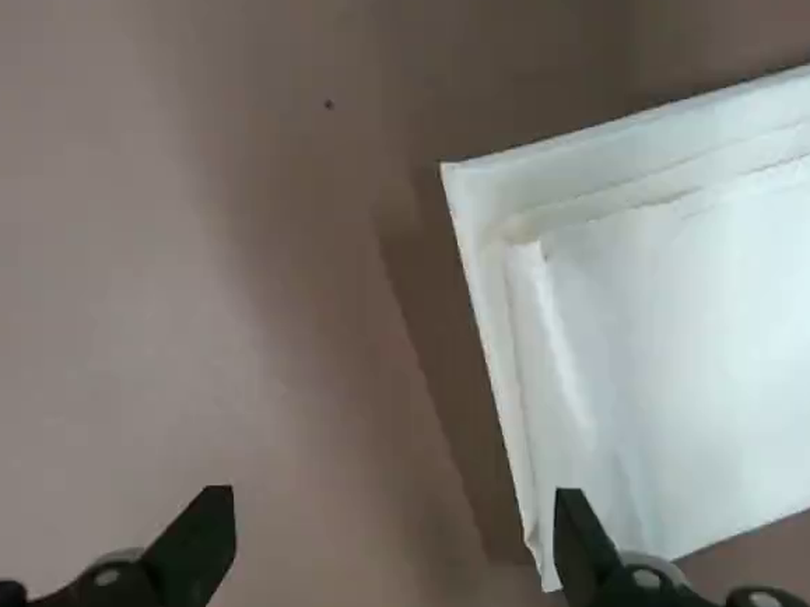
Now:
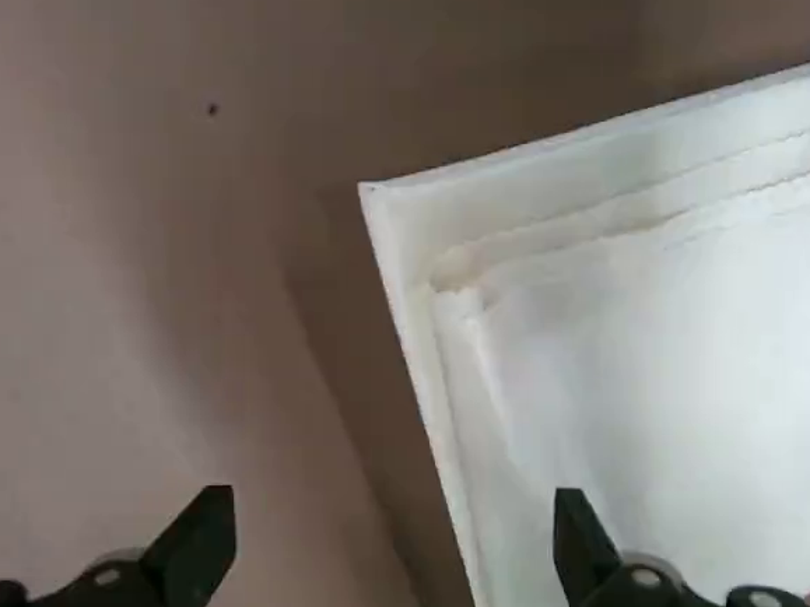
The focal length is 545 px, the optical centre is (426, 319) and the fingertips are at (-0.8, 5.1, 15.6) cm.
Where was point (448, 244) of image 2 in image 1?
[511, 212]
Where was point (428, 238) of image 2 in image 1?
[496, 207]
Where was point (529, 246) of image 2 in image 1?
[574, 216]
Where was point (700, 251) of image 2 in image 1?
[714, 219]
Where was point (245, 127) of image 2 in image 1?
[353, 119]
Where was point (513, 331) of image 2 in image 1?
[565, 281]
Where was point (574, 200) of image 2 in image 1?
[610, 178]
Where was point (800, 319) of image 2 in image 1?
[798, 279]
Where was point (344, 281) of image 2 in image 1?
[427, 243]
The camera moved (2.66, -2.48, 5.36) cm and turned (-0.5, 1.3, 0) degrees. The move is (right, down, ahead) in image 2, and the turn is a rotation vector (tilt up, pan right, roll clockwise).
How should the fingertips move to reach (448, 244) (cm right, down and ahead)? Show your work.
Match in image 1: (511, 212)
Lens distortion: small
With the camera's turn undone = (511, 212) rotated by (0.5, -1.3, 0) degrees = (499, 207)
Disparity in x = 499 - 448 = 51 px
Pixels from centre = 499 - 426 = 73 px
Depth = (focal length * move right - pixels from centre * move ahead) / disparity = (545 * 2.66 - 73 * 5.36) / 51 = (1449.7 - 391.28) / 51 = 1058.42 / 51 = 20.8 cm
Right of the camera = (x - centre x) * depth / focal length = (448 - 426) * 20.8 / 545 = 0.8 cm
Down from the camera = (y - centre y) * depth / focal length = (244 - 319) * 20.8 / 545 = -2.9 cm
Offset = (right, down, depth) - fingertips = (0.8, -2.9, 20.8) - (-0.8, 5.1, 15.6) = (1.6, -8.0, 5.2) cm
Would closing now pinch that exact spot? no
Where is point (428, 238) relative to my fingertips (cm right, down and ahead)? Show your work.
Match in image 1: (496, 207)
Lens distortion: small
With the camera's turn undone = (496, 207) rotated by (0.5, -1.3, 0) degrees = (484, 202)
Disparity in x = 484 - 428 = 56 px
Pixels from centre = 484 - 426 = 58 px
Depth = (focal length * move right - pixels from centre * move ahead) / disparity = (545 * 2.66 - 58 * 5.36) / 56 = (1449.7 - 310.88) / 56 = 1138.82 / 56 = 20.3 cm
Right of the camera = (x - centre x) * depth / focal length = (428 - 426) * 20.3 / 545 = 0.1 cm
Down from the camera = (y - centre y) * depth / focal length = (238 - 319) * 20.3 / 545 = -3.0 cm
Offset = (right, down, depth) - fingertips = (0.1, -3.0, 20.3) - (-0.8, 5.1, 15.6) = (0.9, -8.1, 4.7) cm
Would closing now pinch that exact spot? no
